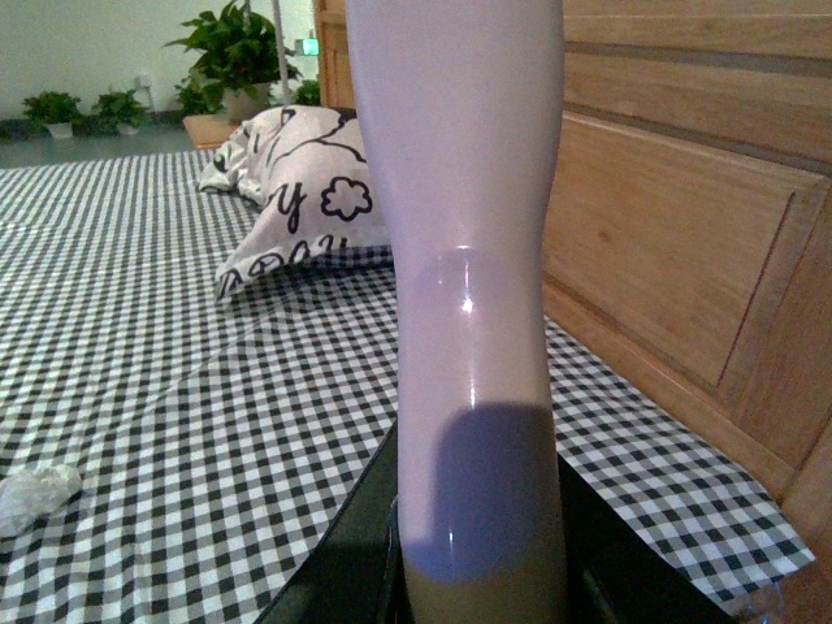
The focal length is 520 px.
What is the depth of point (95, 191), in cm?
109.6
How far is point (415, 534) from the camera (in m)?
0.067
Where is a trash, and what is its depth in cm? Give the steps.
Location: (33, 494)
Edge pixels: (18, 474), (45, 513)
Apparent size = sqrt((45 - 18)^2 + (513 - 474)^2) = 47 px
Actual size ≈ 3.8 cm
Distance from the camera = focal length * actual size / apparent size = 520 * 3.8 / 47 = 42.0 cm
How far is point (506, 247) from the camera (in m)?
0.080
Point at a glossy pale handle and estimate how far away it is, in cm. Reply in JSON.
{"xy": [458, 78], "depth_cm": 8.7}
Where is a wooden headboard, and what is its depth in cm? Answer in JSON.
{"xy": [689, 243], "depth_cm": 49.1}
